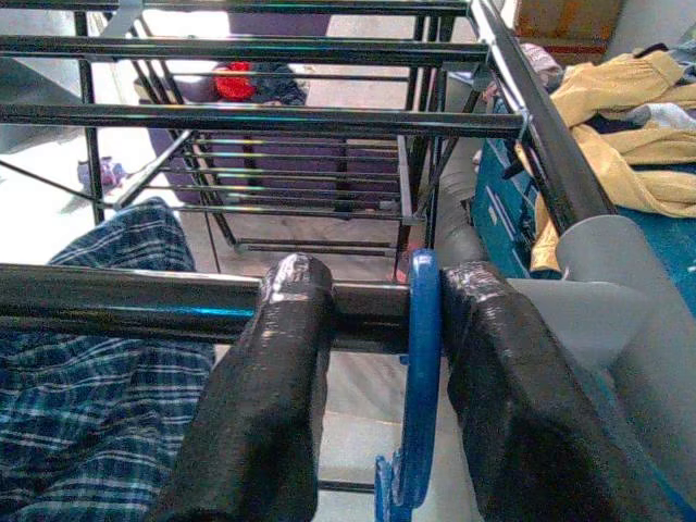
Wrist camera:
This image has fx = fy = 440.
Q1. The surface at (648, 146) is how far from the camera?
1. 9.0 inches 2. 4.6 inches 3. 17.8 inches 4. 2.3 inches
A1. 3. 17.8 inches

Q2. Which is nearer to us in this shot, the surface at (127, 460) or the surface at (95, 148)?
1. the surface at (95, 148) 2. the surface at (127, 460)
A2. 2. the surface at (127, 460)

Q3. If I'm looking through this camera, how far away is the surface at (272, 287)?
1. 1.7 inches 2. 3.4 inches
A3. 2. 3.4 inches

Q4. what is the distance from camera to the surface at (174, 421) minus the distance to the surface at (655, 337)
1. 11.4 inches 2. 18.6 inches 3. 7.0 inches
A4. 3. 7.0 inches

Q5. What's the range from the camera to the surface at (310, 281)?
1. 2.1 inches 2. 3.4 inches
A5. 2. 3.4 inches

Q6. Determine the distance from the surface at (648, 146) to the surface at (95, 148).
1. 7.5 inches 2. 28.6 inches 3. 11.7 inches 4. 18.3 inches
A6. 2. 28.6 inches

